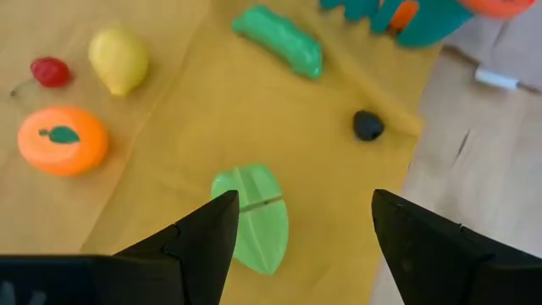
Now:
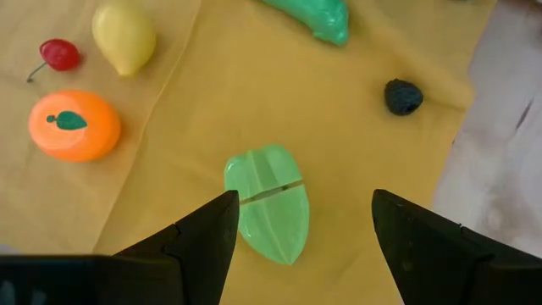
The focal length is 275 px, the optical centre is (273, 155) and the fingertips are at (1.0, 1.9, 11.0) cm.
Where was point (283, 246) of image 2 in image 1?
[265, 257]
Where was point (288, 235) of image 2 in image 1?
[270, 247]
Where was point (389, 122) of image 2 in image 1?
[357, 146]
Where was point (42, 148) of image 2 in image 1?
[31, 161]
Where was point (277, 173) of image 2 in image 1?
[260, 188]
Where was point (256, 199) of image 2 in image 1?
[242, 211]
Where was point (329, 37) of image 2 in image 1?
[306, 72]
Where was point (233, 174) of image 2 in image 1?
[220, 188]
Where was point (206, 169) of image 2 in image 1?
[192, 184]
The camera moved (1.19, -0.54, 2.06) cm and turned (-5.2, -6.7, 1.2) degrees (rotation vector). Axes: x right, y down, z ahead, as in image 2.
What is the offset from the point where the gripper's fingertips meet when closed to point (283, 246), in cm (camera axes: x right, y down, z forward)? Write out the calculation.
Same point in image 1: (265, 257)
Lens distortion: small
Corrected for the turn = (265, 257) rotated by (5.2, 6.7, -1.2) degrees = (299, 230)
Disparity in x = 299 − 283 = 16 px
Pixels from centre = 299 − 273 = 26 px
Depth = (focal length × move right − pixels from centre × move ahead) / disparity = (275 × 1.19 − 26 × 2.06) / 16 = (327.25 − 53.56) / 16 = 273.69 / 16 = 17.1 cm
Right of the camera = (x − centre x) × depth / focal length = (283 − 273) × 17.1 / 275 = 0.6 cm
Down from the camera = (y − centre y) × depth / focal length = (246 − 155) × 17.1 / 275 = 5.7 cm
From the fingertips = (right, down, depth) − fingertips = (0.6, 5.7, 17.1) − (1.0, 1.9, 11.0) = (-0.4, 3.8, 6.1) cm
Would closing now pinch that exact spot? no
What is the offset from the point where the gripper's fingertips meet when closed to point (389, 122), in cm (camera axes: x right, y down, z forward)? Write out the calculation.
Same point in image 1: (357, 146)
Lens distortion: small
Corrected for the turn = (357, 146) rotated by (5.2, 6.7, -1.2) degrees = (394, 118)
Disparity in x = 394 − 389 = 5 px, too small to triangulate
Depth by eye ≈ 20.6 cm
Right of the camera = (x − centre x) × depth / focal length = (389 − 273) × 20.6 / 275 = 8.7 cm
Down from the camera = (y − centre y) × depth / focal length = (122 − 155) × 20.6 / 275 = -2.5 cm
From the fingertips = (right, down, depth) − fingertips = (8.7, -2.5, 20.6) − (1.0, 1.9, 11.0) = (7.7, -4.4, 9.6) cm
Would closing now pinch that exact spot? no
